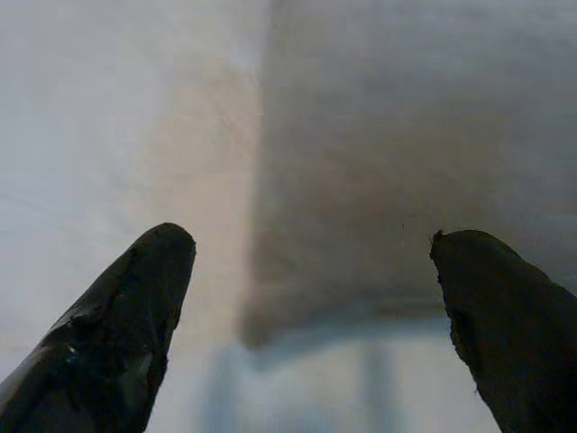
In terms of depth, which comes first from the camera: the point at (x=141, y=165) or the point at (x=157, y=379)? The point at (x=157, y=379).
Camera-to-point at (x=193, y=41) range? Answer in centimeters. Around 34.7 centimeters.
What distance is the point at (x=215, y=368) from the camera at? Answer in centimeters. Around 18.6 centimeters.
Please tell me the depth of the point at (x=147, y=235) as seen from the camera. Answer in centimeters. Around 8.9 centimeters.
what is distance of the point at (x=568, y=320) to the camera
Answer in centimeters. Around 6.2 centimeters.
